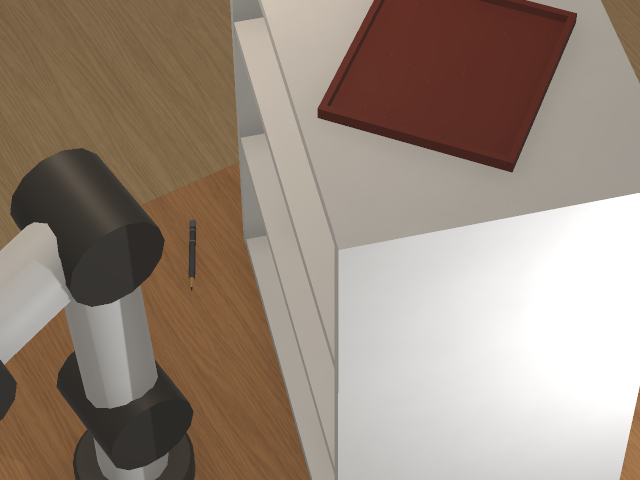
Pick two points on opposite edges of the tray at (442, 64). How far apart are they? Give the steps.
Real span ≈ 18.8 cm
Endpoints: (353, 39), (545, 93)
Span in pixels = √((545 − 353)² + (93 − 39)²) = 199 px
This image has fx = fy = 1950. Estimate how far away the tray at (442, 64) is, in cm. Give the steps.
Distance from the camera = focal length × real span ÷ span in pixels = 1950 × 18.8 ÷ 199 = 184.2 cm
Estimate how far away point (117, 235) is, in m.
1.809
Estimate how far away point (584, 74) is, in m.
1.817
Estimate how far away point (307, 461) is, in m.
2.220
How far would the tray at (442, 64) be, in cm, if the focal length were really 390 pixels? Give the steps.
Distance from the camera = focal length × real span ÷ span in pixels = 390 × 18.8 ÷ 199 = 36.8 cm
